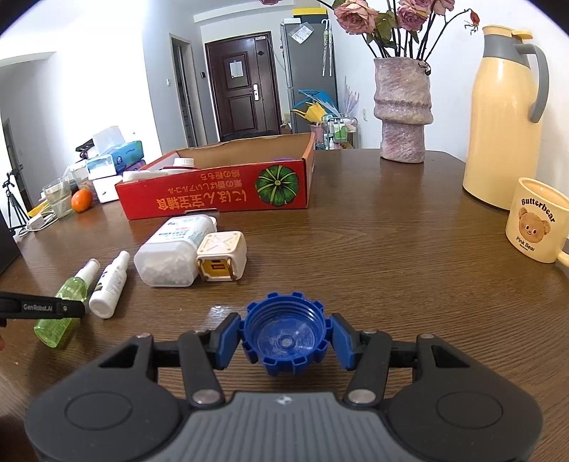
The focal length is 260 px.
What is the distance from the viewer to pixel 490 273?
213mm

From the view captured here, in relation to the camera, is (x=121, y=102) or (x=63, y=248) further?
(x=121, y=102)

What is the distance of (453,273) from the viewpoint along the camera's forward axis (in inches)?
8.78

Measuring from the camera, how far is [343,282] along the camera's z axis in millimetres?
234

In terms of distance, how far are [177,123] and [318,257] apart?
3493 mm

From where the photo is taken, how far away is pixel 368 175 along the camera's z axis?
458 millimetres

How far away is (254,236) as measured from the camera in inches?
12.40

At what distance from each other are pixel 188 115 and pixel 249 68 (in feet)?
5.014

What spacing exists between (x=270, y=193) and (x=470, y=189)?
33.9cm

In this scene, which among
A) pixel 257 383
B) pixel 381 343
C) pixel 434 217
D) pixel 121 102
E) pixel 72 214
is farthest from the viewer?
pixel 121 102

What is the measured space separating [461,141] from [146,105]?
2863mm

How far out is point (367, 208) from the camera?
34.8 centimetres

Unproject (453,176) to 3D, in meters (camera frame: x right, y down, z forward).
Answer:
(0.346, -0.164, 0.446)

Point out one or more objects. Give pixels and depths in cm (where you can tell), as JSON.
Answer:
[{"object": "cream thermos", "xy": [505, 117]}, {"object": "blue ridged cap", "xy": [285, 336], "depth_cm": 13.8}, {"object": "bear mug", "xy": [537, 220]}]

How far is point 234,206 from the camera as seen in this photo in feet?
1.226

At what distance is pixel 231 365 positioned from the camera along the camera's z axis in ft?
0.570

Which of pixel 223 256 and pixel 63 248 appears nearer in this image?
pixel 223 256

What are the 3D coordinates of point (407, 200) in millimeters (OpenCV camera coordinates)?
(182, -83, 361)
